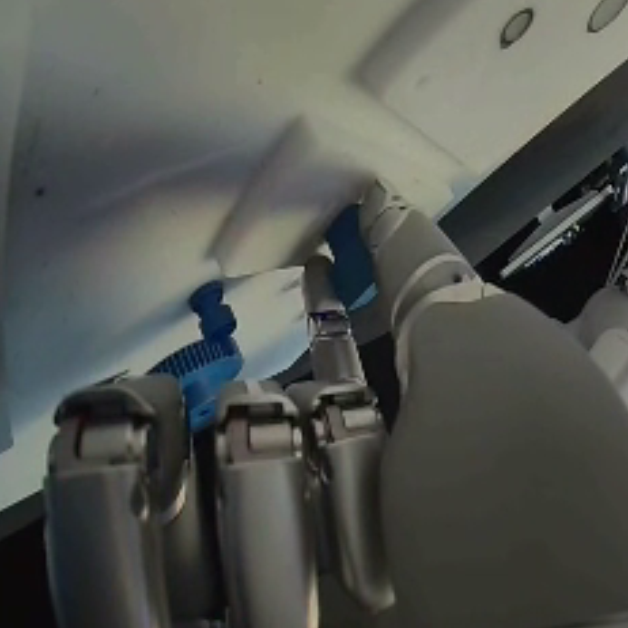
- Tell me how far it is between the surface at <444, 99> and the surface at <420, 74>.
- 1.9 centimetres
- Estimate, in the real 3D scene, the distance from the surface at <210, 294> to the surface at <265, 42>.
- 8.3 centimetres
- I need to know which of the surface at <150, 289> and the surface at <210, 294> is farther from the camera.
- the surface at <210, 294>
